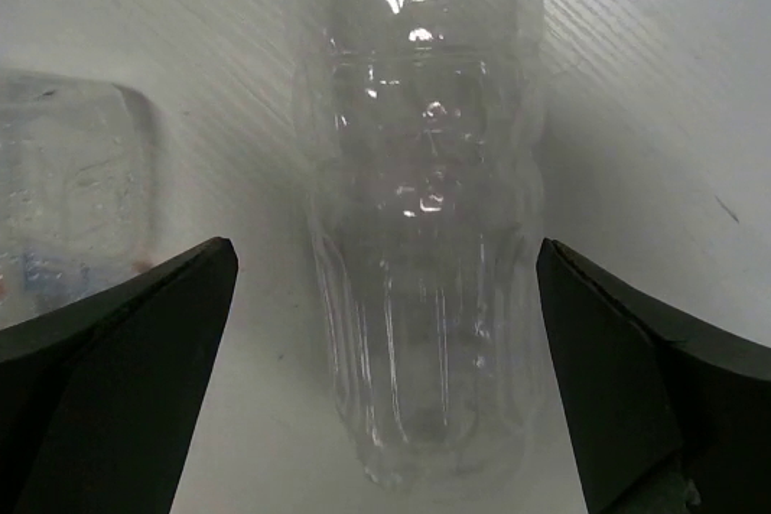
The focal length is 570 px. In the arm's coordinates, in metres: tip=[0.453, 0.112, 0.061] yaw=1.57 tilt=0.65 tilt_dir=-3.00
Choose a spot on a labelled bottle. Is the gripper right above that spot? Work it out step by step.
Labelled bottle: pixel (33, 195)
Where the gripper would land: (405, 205)
Gap right in the image ~ -0.141 m
Gap up in the image ~ -0.002 m
Image right, in the arm's axes = (cos(yaw), sin(yaw)) = (cos(1.57), sin(1.57)) = (0.001, 1.000)
Image up, in the arm's axes = (-sin(yaw), cos(yaw)) = (-1.000, 0.001)
Move = gap right * image right + gap up * image up = -0.141 * (0.001, 1.000) + (-0.002) * (-1.000, 0.001) = (0.002, -0.141) m
Goal = tip + move = (0.453, 0.112) + (0.002, -0.141) = (0.455, -0.029) m
Length of the move = sqrt(0.002**2 + (-0.141)**2) = 0.141 m
Lined up (within 0.02 m)? 0.141 >= 0.02, so no
